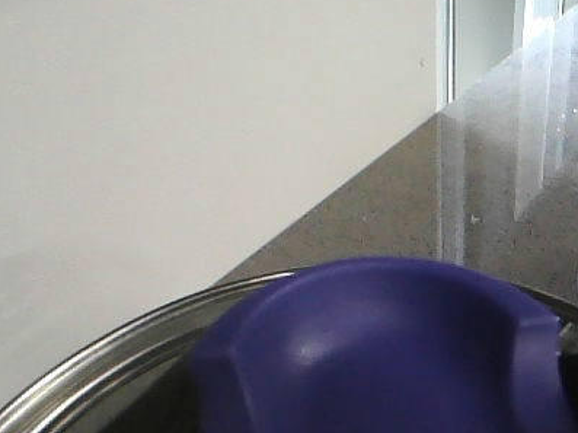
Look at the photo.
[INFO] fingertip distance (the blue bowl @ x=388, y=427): 1.6 cm
